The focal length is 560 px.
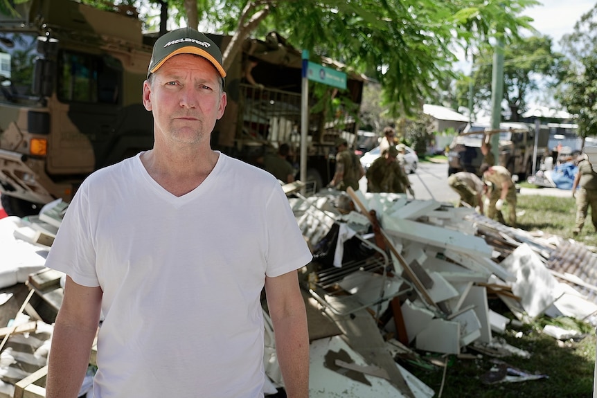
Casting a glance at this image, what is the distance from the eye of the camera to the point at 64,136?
7.06 m

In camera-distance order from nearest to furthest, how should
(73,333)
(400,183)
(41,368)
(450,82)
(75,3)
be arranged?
1. (73,333)
2. (41,368)
3. (75,3)
4. (450,82)
5. (400,183)

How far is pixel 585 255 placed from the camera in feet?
25.8

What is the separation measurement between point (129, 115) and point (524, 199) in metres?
11.9

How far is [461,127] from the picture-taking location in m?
15.6

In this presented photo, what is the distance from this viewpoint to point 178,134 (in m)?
1.72

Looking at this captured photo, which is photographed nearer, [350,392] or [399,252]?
[350,392]

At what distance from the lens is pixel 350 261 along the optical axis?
5.09m

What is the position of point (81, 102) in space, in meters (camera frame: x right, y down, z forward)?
(-2.81, -1.25, 7.20)

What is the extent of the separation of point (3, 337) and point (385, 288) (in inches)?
115

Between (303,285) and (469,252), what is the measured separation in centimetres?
180

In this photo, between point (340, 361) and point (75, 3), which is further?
point (75, 3)

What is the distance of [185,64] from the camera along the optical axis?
1772 mm

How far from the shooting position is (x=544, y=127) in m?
29.7

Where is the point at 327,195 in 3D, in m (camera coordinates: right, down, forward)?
(0.37, -0.05, 7.23)

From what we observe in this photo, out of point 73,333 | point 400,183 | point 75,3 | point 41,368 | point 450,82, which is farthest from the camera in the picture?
point 400,183

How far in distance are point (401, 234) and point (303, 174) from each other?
6.37ft

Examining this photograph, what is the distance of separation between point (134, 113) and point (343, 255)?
165 inches

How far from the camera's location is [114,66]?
7500 millimetres

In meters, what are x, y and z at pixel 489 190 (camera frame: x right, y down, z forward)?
(3.77, -0.16, 11.00)

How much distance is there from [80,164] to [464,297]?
5016mm

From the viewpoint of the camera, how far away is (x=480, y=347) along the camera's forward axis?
5.06 m
